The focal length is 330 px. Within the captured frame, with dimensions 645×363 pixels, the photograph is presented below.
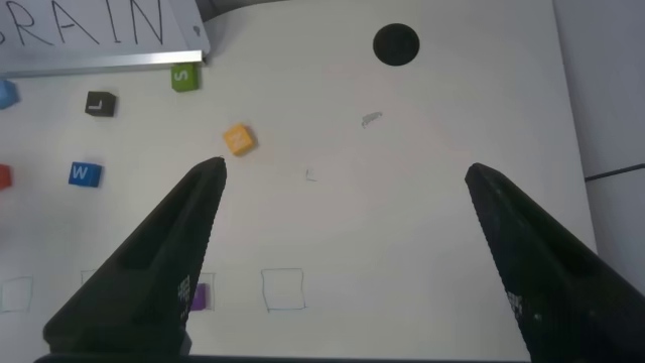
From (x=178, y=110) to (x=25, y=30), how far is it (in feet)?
0.69

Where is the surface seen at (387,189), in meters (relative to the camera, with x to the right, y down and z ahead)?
(0.081, 0.004, 0.395)

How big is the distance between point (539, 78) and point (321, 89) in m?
0.27

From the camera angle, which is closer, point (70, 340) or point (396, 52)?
point (70, 340)

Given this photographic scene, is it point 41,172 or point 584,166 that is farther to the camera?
point 41,172

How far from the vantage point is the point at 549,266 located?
8.1cm

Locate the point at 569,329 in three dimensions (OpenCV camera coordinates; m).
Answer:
(0.057, 0.033, 0.074)

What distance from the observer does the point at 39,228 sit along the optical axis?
0.42 m

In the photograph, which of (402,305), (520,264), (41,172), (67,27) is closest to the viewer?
(520,264)

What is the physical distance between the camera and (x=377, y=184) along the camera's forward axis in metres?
0.40

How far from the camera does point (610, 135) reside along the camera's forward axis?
0.36m

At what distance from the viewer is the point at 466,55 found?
0.41 metres

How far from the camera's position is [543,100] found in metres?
0.40

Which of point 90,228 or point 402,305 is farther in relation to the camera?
point 90,228

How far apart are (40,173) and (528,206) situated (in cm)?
55.3

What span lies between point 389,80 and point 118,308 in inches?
15.78

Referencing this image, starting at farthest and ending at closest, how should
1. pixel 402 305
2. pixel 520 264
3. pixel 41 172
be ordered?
pixel 41 172, pixel 402 305, pixel 520 264

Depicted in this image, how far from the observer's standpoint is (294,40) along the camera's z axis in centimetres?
43.0

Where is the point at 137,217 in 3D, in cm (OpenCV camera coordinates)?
(-23.3, 4.1, 41.6)

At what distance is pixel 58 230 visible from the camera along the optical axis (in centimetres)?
42.1

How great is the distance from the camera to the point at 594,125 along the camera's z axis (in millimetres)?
377

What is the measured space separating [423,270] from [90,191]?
0.43 m
